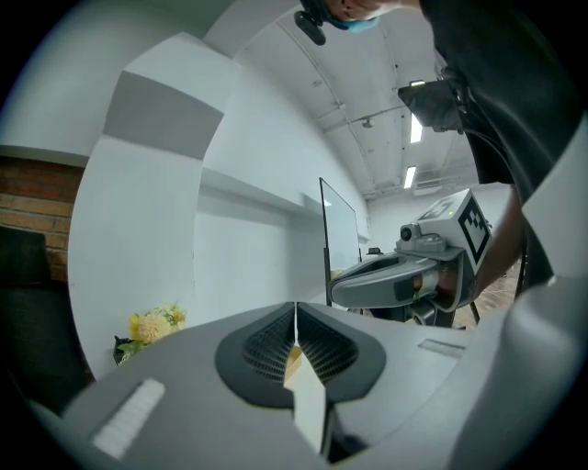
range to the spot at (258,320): 0.073 m
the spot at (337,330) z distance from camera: 0.061 m
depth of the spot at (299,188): 1.098 m
